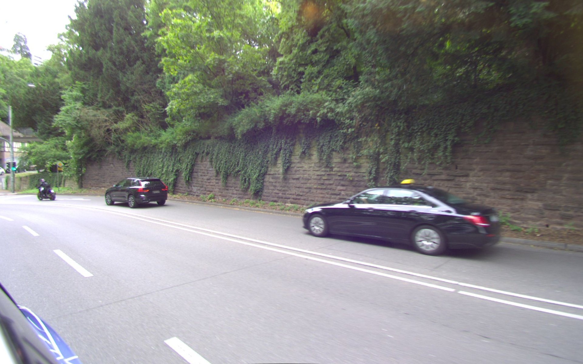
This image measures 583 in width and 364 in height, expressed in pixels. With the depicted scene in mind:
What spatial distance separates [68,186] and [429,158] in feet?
111

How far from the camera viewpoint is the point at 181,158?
21.4 m

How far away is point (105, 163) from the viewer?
2756 cm

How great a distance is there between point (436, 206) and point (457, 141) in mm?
2799

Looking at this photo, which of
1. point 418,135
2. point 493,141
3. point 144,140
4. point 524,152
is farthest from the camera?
point 144,140

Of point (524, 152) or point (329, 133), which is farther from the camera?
point (329, 133)

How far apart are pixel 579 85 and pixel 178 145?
19843 millimetres

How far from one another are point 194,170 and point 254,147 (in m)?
6.51

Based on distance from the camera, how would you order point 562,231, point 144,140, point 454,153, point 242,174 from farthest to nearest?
point 144,140 > point 242,174 > point 454,153 > point 562,231

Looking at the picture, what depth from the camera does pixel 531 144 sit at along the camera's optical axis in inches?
318

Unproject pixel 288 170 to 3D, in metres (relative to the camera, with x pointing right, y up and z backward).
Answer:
(0.07, 0.48, -14.35)

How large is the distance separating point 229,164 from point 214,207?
2.49m

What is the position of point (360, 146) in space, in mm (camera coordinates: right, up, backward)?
(2831, 1264, -11600)

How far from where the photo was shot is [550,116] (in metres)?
7.78

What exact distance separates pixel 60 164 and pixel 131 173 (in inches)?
339

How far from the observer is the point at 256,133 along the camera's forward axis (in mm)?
15935

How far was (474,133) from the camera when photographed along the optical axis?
898 centimetres

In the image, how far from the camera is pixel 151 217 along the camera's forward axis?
1331cm

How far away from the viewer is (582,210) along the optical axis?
7.24m

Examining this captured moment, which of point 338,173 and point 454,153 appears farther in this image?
point 338,173

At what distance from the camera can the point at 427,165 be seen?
9914mm

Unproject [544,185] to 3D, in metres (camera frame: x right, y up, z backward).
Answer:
(6.65, -0.11, -7.82)

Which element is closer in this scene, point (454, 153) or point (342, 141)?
point (454, 153)
